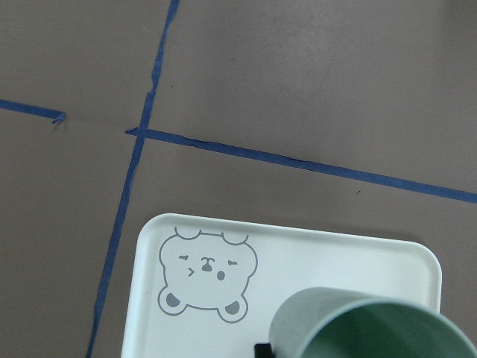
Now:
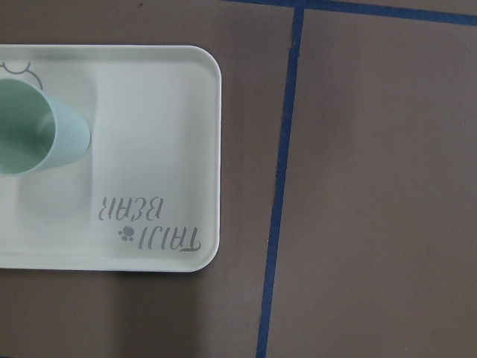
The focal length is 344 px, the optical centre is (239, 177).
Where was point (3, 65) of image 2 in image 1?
[222, 235]
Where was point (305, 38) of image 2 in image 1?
out of view
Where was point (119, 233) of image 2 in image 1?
out of view
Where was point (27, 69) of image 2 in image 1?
[245, 242]
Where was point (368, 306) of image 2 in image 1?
out of view
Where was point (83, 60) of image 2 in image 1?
[301, 240]
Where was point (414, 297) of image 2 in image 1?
out of view
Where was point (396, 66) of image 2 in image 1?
out of view
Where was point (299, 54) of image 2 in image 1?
out of view
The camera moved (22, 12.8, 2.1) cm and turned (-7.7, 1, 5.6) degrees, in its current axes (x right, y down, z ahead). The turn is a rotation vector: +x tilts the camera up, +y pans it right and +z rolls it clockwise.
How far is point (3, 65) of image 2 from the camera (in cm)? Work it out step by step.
Same point in image 1: (222, 235)
Lens distortion: small
With the camera's turn undone = (222, 235) rotated by (7.7, -1, -5.6) degrees = (220, 190)
Parallax in x = 220 − 3 = 217 px
Pixels from centre = 220 − 239 = -19 px
Depth = (focal length × move right − pixels from centre × move ahead) ÷ parallax = (344 × 22 − (-19) × 2.1) ÷ 217 = (7568 − (-39.9)) ÷ 217 = 7607.9 ÷ 217 = 35.1 cm
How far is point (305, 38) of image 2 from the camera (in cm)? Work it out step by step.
Same point in image 1: out of view, so can't triangulate
Depth by eye ≈ 34.6 cm
